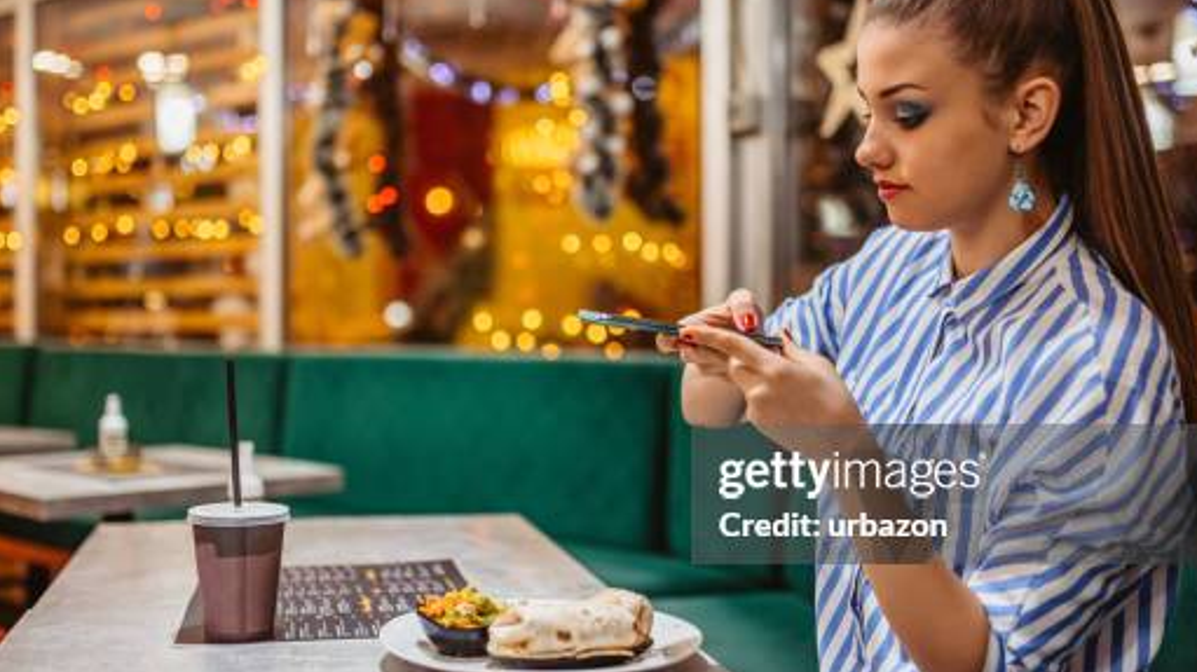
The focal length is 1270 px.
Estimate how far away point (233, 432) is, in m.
1.199
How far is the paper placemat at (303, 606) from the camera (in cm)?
139.7
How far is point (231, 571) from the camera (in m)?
1.177
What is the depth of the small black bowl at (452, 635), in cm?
109.0
